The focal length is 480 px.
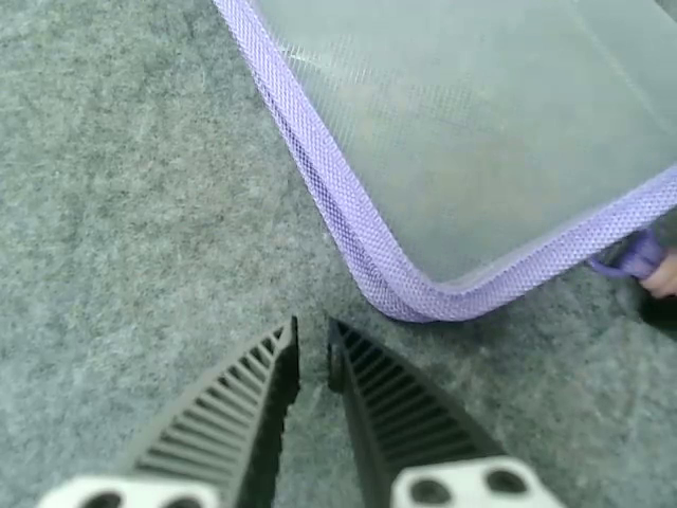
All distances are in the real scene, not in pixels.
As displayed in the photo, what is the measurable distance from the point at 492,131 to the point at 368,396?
0.405ft

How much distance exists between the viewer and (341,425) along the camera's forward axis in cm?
15.0

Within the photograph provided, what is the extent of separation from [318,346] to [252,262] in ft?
0.119

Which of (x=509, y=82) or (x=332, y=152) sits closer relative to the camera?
(x=332, y=152)

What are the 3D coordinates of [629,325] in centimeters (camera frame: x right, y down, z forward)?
(10.0, 2.4, 16.3)

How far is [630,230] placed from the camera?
145 millimetres

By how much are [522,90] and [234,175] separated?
0.115 m

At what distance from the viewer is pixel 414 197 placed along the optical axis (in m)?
0.172

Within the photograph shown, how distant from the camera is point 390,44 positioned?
0.620 ft

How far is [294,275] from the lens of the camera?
16.2cm

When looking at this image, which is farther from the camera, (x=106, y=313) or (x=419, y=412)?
(x=106, y=313)

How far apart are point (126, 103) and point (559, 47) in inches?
6.70

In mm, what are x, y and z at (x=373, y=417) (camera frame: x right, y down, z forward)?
(7, 31, 91)

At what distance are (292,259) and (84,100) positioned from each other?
3.89 inches

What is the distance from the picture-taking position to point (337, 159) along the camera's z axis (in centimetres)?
13.9

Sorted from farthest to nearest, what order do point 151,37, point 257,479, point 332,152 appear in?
point 151,37
point 332,152
point 257,479

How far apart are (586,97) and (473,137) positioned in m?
0.049

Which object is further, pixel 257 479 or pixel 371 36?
pixel 371 36

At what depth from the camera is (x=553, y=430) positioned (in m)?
0.153

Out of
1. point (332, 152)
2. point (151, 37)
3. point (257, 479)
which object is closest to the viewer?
point (257, 479)

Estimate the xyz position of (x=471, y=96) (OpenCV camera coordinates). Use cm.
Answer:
(5.2, -6.1, 18.4)

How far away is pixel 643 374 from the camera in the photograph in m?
0.159

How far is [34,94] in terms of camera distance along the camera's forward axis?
6.98 inches
